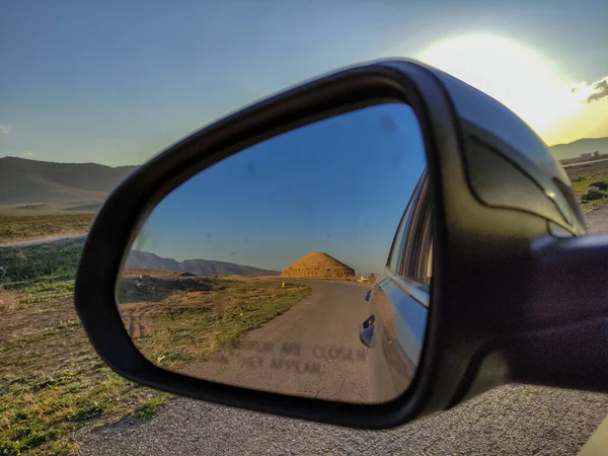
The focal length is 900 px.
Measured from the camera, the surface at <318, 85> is 0.50m away.
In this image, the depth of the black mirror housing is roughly 0.40m.
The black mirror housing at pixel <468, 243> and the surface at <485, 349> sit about 0.05m from each other.
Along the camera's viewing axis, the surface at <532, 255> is 0.41m out.
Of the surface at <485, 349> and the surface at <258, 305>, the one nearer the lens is the surface at <485, 349>.
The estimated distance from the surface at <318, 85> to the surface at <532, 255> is 0.16m.
